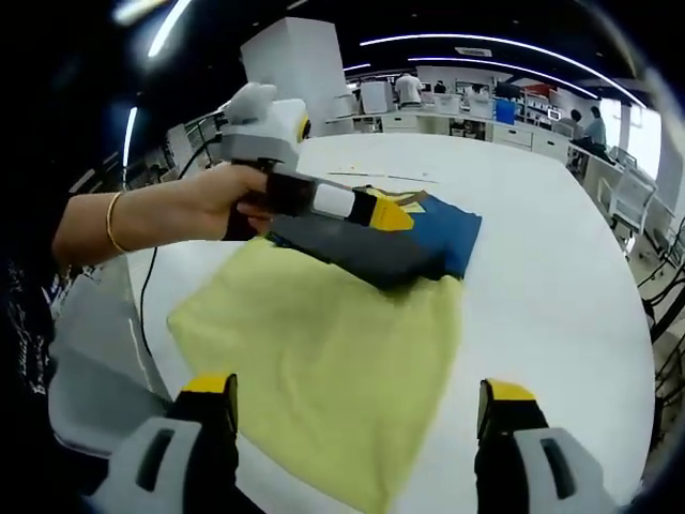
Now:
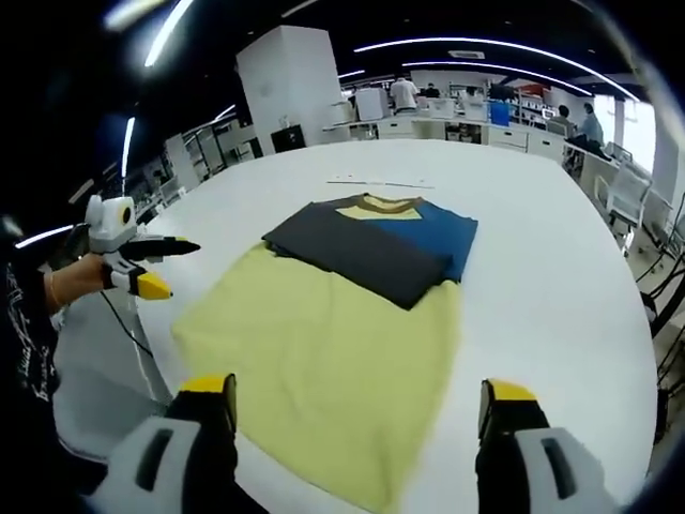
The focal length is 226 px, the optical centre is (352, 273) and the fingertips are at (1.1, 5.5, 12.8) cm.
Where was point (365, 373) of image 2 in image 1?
[362, 370]
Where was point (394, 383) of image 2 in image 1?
[391, 381]
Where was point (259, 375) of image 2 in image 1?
[258, 371]
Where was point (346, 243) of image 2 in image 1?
[347, 235]
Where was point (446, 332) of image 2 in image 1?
[447, 329]
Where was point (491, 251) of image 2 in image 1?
[495, 247]
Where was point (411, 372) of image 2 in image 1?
[409, 369]
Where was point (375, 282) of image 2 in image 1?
[375, 275]
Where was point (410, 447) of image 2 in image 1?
[408, 447]
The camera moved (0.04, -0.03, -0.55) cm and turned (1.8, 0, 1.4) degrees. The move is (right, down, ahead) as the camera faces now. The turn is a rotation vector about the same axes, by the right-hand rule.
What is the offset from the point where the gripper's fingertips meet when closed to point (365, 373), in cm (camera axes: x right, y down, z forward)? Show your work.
Match in image 1: (362, 370)
Lens distortion: small
Corrected for the turn = (362, 370) rotated by (-1.8, 0, -1.4) degrees = (365, 378)
Parallax in y = 378 - 373 = 5 px, too small to triangulate
Depth by eye ~ 18.5 cm
Right of the camera ~ 1.2 cm
Down from the camera ~ 8.8 cm
From the fingertips = (right, down, depth) - fingertips = (1.2, 8.8, 18.5) - (1.1, 5.5, 12.8) = (0.1, 3.3, 5.7) cm
Between the fingers? no
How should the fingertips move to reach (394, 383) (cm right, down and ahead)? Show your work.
Match in image 1: (391, 381)
Lens distortion: small
Corrected for the turn = (391, 381) rotated by (-1.8, 0, -1.4) degrees = (394, 389)
Parallax in y = 389 - 383 = 6 px, too small to triangulate
Depth by eye ~ 17.2 cm
Right of the camera ~ 3.5 cm
Down from the camera ~ 9.3 cm
From the fingertips = (right, down, depth) - fingertips = (3.5, 9.3, 17.2) - (1.1, 5.5, 12.8) = (2.4, 3.8, 4.4) cm
Between the fingers? no
